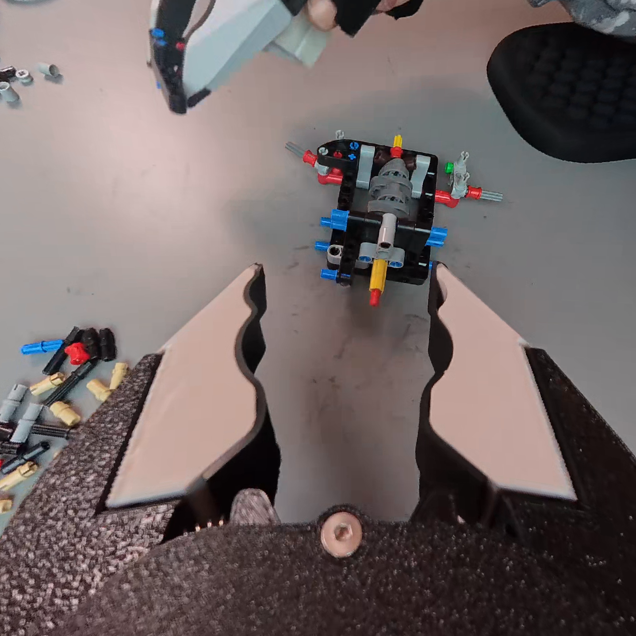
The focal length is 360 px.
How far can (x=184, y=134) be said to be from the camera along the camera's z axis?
233 mm

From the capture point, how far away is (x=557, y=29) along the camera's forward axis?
0.800 feet

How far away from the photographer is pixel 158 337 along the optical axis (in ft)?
0.61

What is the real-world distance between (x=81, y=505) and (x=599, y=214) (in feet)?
0.93

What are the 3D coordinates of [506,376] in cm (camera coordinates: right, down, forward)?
(4.5, 1.3, 8.0)

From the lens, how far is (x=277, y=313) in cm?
19.0

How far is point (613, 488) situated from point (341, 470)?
0.392 feet

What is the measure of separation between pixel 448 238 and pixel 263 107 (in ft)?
0.50

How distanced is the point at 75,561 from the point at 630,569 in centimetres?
8.1

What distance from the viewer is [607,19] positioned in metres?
0.20

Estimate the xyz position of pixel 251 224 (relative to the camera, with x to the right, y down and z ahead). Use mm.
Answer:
(-37, -55, 209)

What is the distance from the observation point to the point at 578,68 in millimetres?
229

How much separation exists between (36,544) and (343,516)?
46mm

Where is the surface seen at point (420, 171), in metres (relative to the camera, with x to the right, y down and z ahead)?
(0.060, -0.085, 0.197)

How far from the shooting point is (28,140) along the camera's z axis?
0.755 feet

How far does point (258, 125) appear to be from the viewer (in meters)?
0.24

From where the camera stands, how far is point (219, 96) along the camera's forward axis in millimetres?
245
